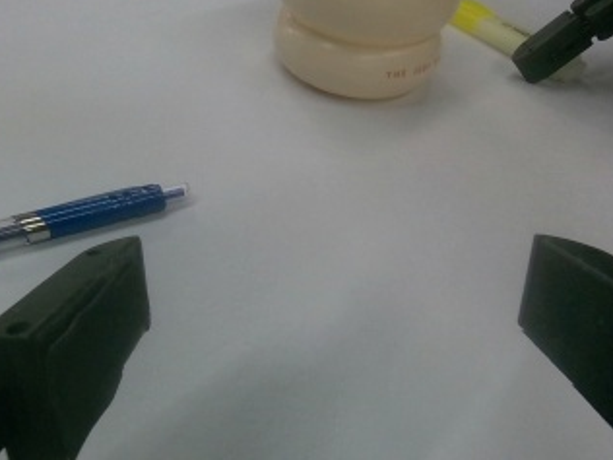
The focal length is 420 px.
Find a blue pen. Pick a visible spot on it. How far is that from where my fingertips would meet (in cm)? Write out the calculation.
Where the fingertips would meet: pixel (329, 255), depth: about 11.4 cm
Blue pen: pixel (28, 228), depth: about 15.3 cm
Ahead = object depth - fingertip depth = 15.3 - 11.4 = 3.9 cm
Right of the fingertips: about -10.7 cm
Down from the fingertips: about -0.7 cm
Distance = sqrt(ahead^2 + right^2 + down^2) = sqrt(3.9^2 + (-10.7)^2 + (-0.7)^2) = 11.4 cm
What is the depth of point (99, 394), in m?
0.071
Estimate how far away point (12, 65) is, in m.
0.238
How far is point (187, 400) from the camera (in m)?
0.127
